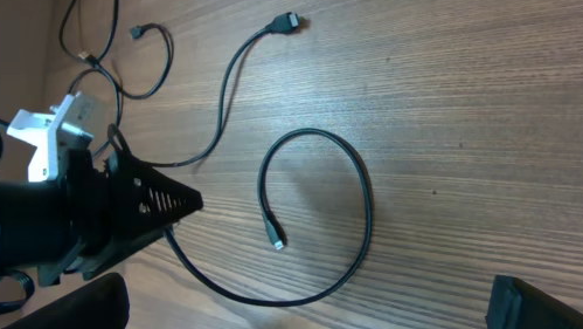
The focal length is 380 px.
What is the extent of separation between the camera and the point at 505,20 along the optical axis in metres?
0.32

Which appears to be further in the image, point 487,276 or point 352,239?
point 352,239

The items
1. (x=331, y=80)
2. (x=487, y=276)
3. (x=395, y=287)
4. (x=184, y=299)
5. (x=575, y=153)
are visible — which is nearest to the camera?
(x=575, y=153)

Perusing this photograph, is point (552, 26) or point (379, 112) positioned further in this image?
point (379, 112)

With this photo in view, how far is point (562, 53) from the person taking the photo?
11.40 inches

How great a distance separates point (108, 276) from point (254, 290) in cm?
38.4

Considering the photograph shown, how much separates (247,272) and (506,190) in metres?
0.30

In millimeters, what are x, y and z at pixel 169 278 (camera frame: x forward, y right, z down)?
(542, -168, 158)

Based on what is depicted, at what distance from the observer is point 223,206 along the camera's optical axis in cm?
49.2

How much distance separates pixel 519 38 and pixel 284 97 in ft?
0.81

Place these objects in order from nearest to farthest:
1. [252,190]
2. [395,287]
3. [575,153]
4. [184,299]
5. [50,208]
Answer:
[50,208] < [575,153] < [395,287] < [252,190] < [184,299]

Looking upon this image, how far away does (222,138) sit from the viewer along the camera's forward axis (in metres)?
0.50

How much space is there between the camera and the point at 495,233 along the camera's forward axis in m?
0.31

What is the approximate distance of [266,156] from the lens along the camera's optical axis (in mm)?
454

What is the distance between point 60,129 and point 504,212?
1.165ft

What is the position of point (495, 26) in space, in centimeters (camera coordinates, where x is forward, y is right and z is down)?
(32.0, 18.1, -12.2)

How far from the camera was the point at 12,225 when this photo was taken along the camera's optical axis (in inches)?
9.11

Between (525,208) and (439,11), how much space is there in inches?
7.72

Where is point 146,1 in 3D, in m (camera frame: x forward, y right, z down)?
(0.625, -0.236, -0.266)

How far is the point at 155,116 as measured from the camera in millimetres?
586

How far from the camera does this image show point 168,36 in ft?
1.92

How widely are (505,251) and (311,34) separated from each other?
299 millimetres

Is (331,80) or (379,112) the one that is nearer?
(379,112)
